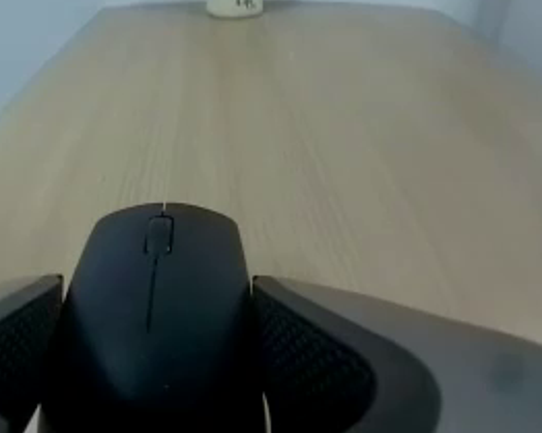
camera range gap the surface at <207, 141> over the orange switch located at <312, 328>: No orange switch in this image
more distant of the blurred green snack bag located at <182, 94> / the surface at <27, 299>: Can't see any blurred green snack bag
the surface at <13, 191> depth value: 220 mm
light wooden table in view: Yes
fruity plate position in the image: No fruity plate in this image
deeper of the black computer mouse located at <154, 394> and the surface at <205, 146>: The surface at <205, 146>
measured depth of the surface at <139, 160>: 273 mm
